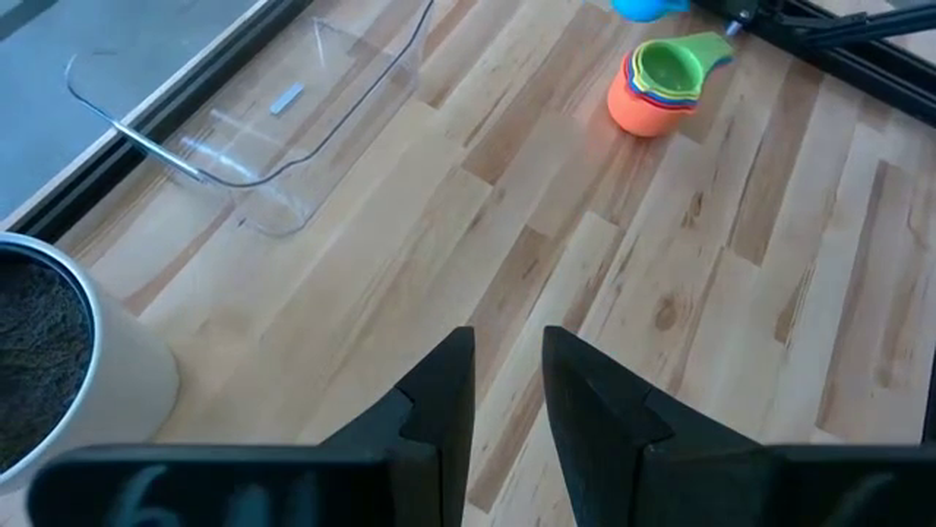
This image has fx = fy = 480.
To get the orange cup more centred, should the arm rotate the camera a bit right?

yes

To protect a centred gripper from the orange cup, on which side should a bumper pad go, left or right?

right

